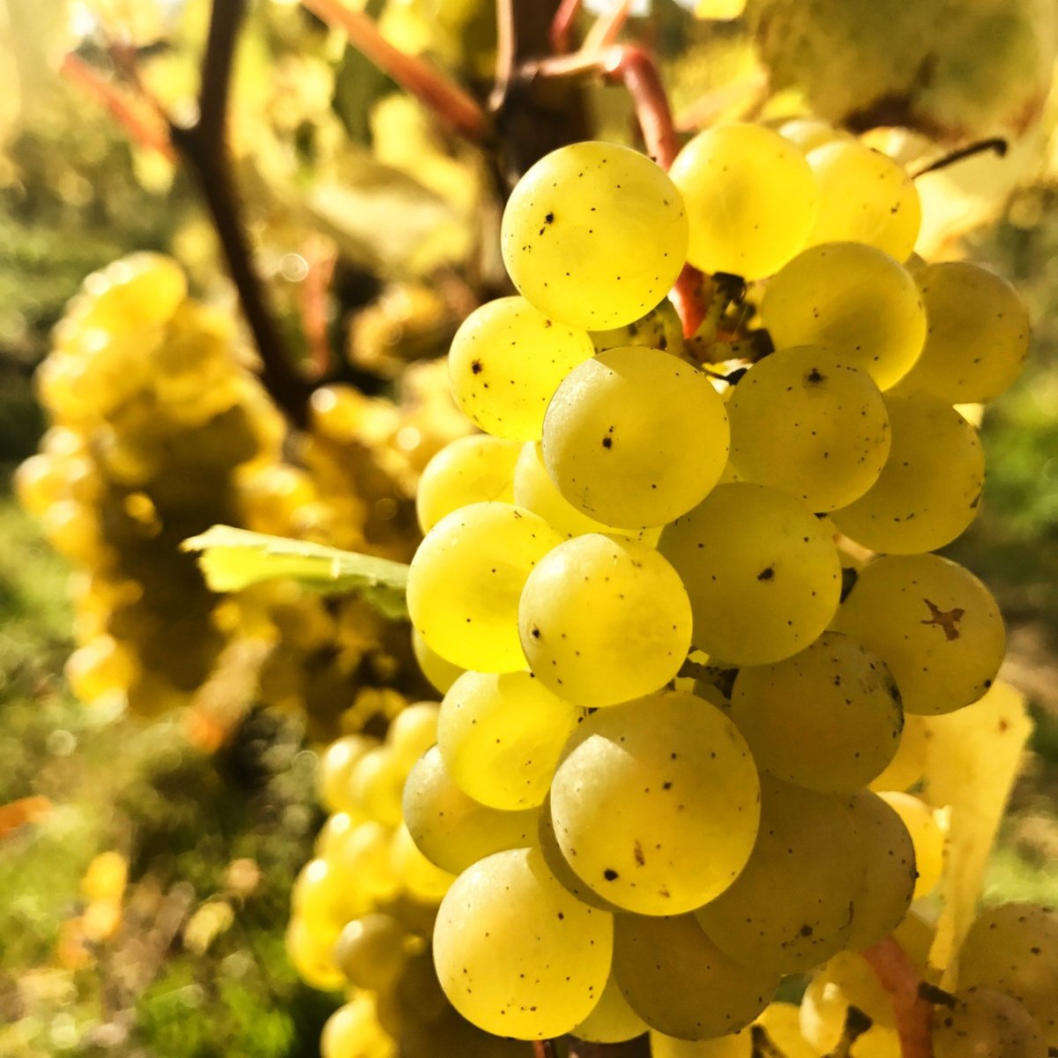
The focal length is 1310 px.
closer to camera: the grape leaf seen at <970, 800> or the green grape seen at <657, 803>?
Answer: the green grape
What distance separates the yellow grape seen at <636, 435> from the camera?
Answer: about 9.4 centimeters
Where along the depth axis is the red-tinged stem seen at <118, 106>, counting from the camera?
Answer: about 20.5 centimeters
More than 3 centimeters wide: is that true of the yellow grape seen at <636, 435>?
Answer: nope
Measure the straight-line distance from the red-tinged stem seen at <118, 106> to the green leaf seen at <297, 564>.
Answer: about 11.3 centimeters
